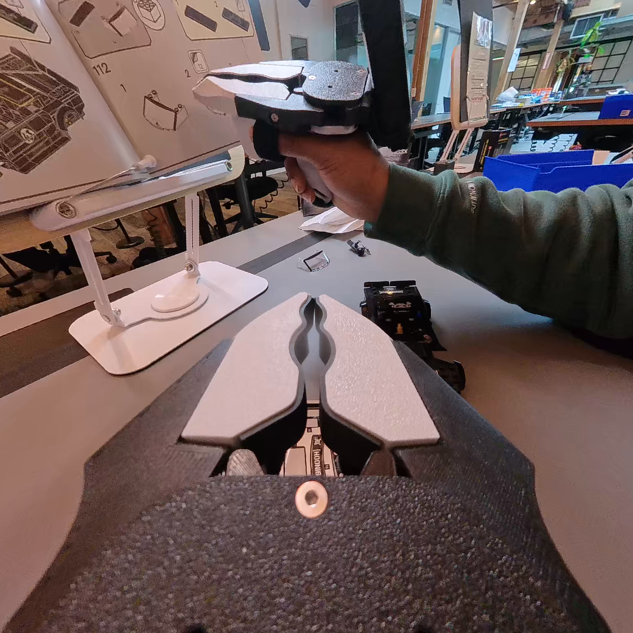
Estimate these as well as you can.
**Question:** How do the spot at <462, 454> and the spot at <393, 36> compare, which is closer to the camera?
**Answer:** spot at <462, 454>

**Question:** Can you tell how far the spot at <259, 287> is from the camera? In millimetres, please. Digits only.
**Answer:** 394

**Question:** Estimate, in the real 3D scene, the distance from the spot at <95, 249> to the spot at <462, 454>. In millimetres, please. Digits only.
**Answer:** 3305

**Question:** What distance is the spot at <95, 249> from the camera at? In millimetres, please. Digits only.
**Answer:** 2509

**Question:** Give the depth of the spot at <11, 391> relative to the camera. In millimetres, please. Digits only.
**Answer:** 266

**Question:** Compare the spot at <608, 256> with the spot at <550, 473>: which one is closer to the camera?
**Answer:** spot at <550, 473>

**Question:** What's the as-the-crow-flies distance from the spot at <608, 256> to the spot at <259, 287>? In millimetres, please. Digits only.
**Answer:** 377

